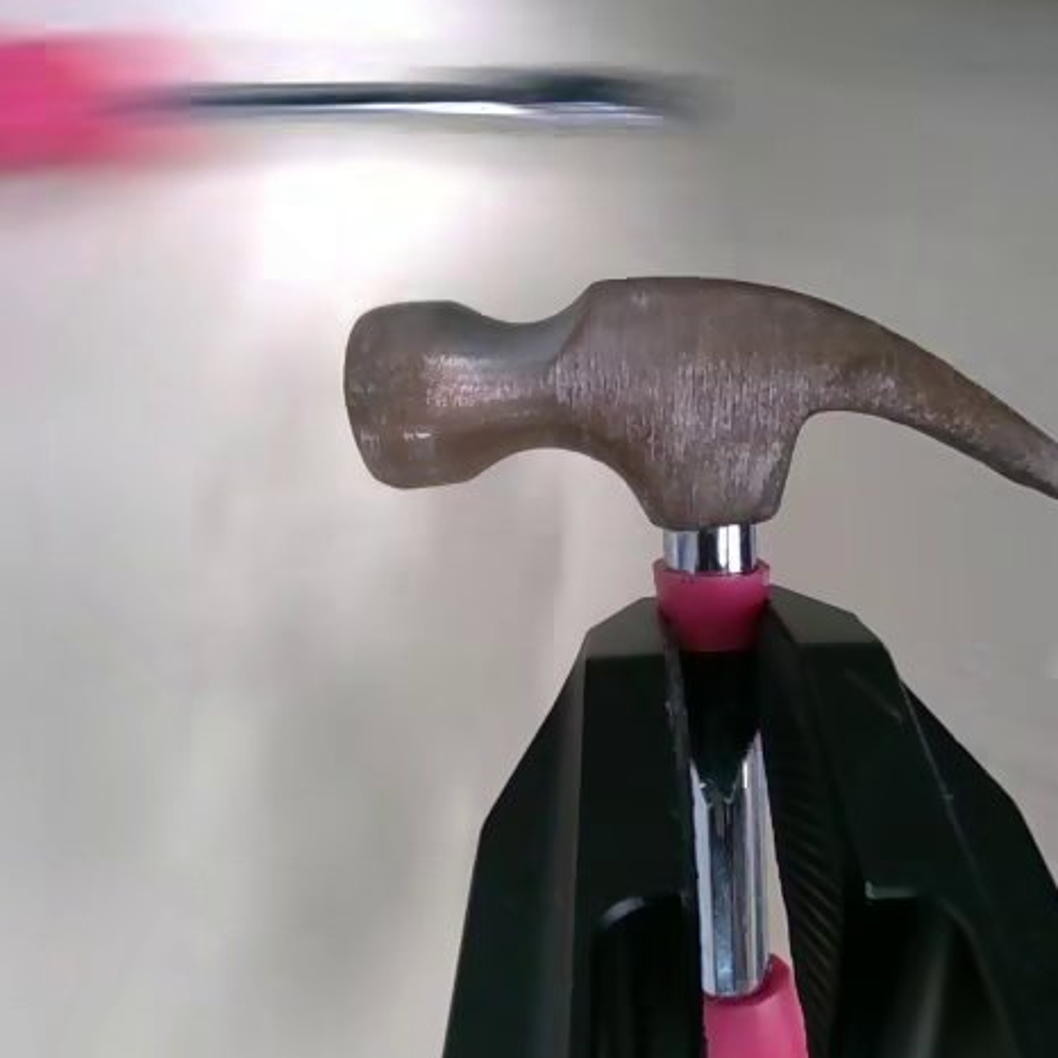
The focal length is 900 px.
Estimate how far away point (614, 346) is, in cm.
8.7
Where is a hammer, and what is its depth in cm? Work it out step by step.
Location: (686, 421)
Endpoints: (346, 404), (1004, 404)
Size in the image = 1004 − 346 = 658 px
True size ≈ 6.7 cm
Depth = focal length × true size / size in the image = 900 × 6.7 / 658 = 9.2 cm
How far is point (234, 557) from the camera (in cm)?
14.8
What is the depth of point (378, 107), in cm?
14.3
